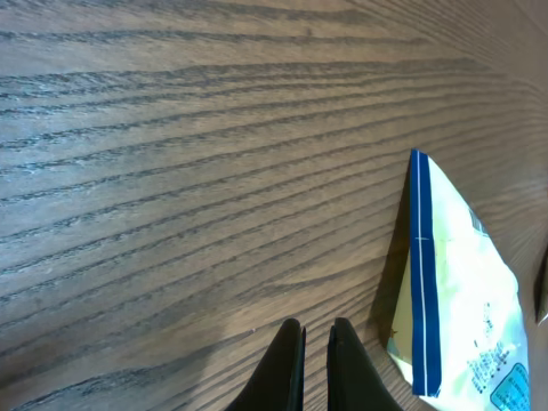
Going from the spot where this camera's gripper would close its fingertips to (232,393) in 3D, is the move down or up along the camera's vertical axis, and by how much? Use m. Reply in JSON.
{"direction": "down", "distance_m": 0.033}

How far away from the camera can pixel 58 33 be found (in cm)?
9.8

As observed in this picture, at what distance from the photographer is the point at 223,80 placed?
0.131 m

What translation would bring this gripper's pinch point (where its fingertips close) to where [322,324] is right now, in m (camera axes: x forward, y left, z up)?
(0.072, -0.014, -0.020)

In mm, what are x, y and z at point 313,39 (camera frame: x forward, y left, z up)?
(163, -18, 74)

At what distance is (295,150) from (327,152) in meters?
0.021

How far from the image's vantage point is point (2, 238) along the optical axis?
0.091 metres

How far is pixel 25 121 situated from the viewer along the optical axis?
0.094 meters

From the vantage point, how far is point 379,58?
200 millimetres

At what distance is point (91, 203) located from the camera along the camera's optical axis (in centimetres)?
10.3

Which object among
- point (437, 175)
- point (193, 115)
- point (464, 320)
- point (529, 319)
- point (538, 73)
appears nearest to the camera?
point (193, 115)

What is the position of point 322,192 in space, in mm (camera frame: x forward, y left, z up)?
(167, -22, 6)

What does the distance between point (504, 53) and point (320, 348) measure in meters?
0.372

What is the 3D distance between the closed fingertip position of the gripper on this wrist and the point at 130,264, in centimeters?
5.4

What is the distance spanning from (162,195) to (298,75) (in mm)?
79

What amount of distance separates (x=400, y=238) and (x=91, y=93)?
17.3cm

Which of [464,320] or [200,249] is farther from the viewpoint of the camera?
[464,320]

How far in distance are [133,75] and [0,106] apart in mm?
33

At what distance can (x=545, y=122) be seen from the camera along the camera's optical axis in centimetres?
50.7

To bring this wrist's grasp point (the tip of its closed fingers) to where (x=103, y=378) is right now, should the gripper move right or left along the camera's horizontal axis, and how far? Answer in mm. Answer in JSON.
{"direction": "left", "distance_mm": 55}

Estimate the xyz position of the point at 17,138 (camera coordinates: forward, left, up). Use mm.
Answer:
(93, 60, 16)

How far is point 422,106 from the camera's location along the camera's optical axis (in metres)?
0.236

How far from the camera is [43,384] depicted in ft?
0.315

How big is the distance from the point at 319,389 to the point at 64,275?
0.387 ft

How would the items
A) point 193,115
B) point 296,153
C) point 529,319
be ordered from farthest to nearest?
point 529,319
point 296,153
point 193,115

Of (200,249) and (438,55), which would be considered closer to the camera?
(200,249)

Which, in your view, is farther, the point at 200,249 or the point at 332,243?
the point at 332,243
